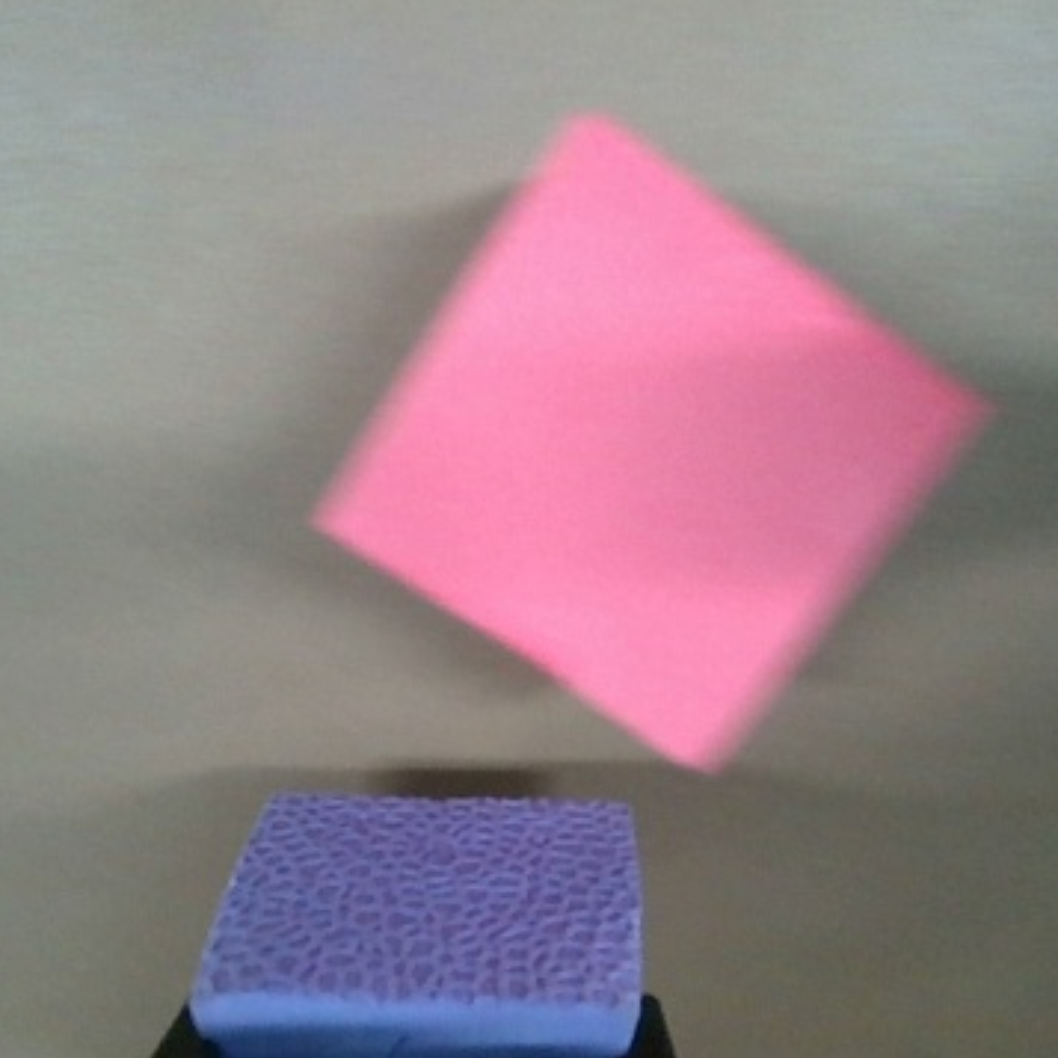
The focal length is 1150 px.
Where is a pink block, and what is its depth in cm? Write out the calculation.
Pixel: (647, 448)
Edges: (508, 642), (787, 256)
Size in pixels = sqrt((787 - 508)**2 + (642 - 256)**2) = 476 px
True size ~ 5.8 cm
Depth = focal length * true size / size in pixels = 1150 * 5.8 / 476 = 14.0 cm
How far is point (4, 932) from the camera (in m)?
0.229
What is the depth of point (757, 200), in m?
0.191
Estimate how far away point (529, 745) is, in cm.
21.8
